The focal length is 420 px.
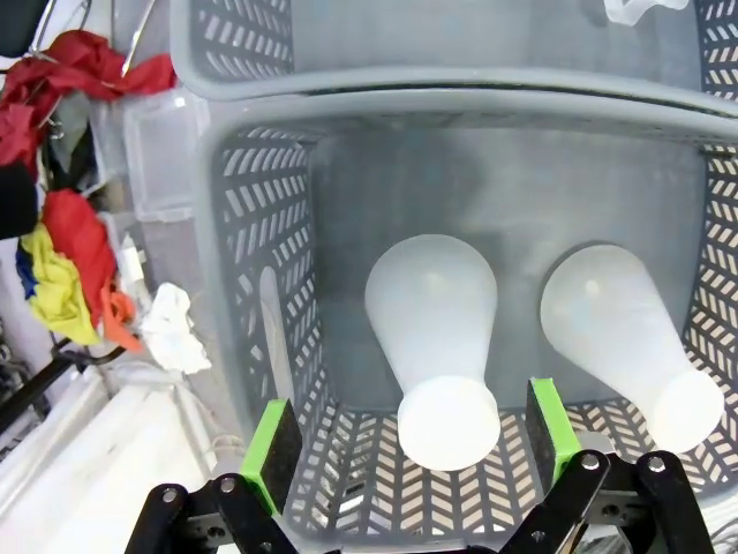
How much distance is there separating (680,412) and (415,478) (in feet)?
0.545

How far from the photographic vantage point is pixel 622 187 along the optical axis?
0.237m

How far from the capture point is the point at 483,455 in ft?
0.487

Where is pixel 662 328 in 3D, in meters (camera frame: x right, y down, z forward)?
(0.148, 0.023, 0.177)

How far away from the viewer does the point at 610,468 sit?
8.6 centimetres

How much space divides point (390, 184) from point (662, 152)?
0.188 meters

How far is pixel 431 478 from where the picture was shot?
0.803 ft

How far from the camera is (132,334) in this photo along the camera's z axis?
1.207 m

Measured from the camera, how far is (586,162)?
0.235m

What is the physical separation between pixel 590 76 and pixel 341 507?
24.9 cm

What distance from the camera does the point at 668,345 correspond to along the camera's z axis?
0.546 feet

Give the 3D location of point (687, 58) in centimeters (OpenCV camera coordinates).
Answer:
(21.7, -15.5, 19.7)

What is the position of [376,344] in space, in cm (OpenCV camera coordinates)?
(0.3, 4.3, 29.2)

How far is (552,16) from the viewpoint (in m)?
0.205

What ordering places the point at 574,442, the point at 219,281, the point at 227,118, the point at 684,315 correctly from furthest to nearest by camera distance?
the point at 684,315
the point at 219,281
the point at 227,118
the point at 574,442

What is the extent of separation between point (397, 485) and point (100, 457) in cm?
125.5

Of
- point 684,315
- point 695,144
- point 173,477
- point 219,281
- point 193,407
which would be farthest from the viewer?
point 193,407

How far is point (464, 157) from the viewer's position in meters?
0.243

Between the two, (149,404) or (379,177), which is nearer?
(379,177)

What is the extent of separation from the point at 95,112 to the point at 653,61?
1338 millimetres

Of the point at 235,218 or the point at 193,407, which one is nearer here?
the point at 235,218

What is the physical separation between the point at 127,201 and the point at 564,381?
132.0 cm

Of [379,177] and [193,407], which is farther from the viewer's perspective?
[193,407]
